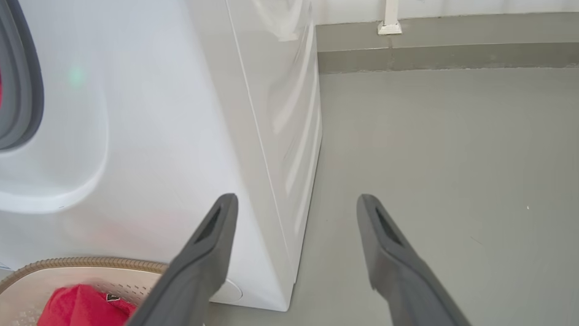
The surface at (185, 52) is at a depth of 162 millimetres.
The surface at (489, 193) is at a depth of 522 millimetres.
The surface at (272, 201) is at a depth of 310 millimetres.
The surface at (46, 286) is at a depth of 391 millimetres.
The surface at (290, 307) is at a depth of 429 millimetres.
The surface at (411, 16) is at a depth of 991 millimetres.
